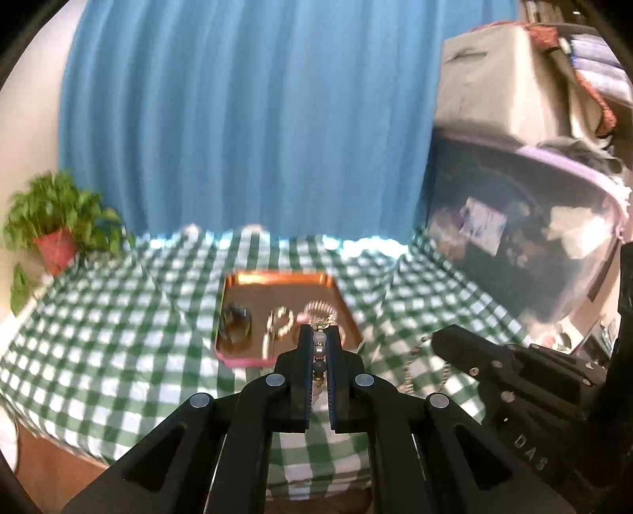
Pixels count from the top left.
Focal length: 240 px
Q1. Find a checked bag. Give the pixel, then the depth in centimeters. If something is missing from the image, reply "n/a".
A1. n/a

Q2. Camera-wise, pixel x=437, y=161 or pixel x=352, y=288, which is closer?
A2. pixel x=352, y=288

